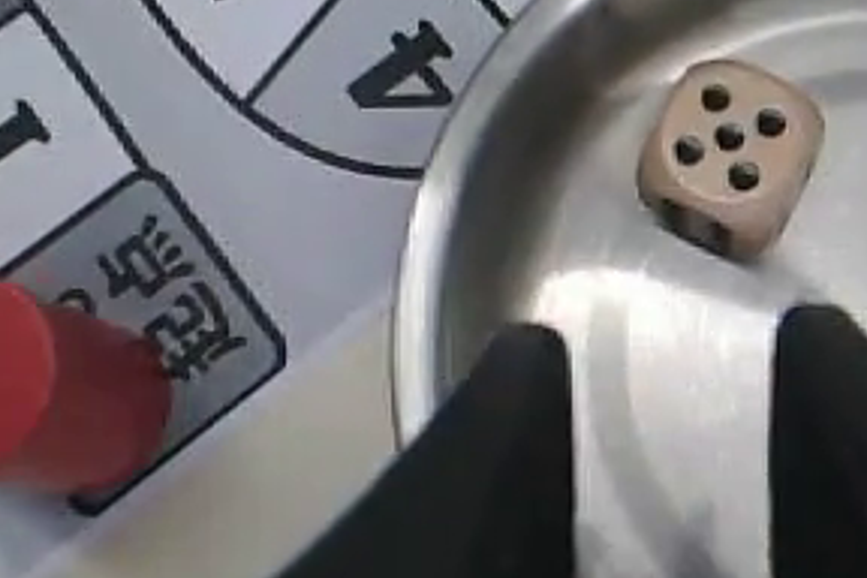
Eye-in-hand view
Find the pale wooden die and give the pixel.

(x=733, y=158)

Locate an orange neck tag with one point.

No orange neck tag in this image.

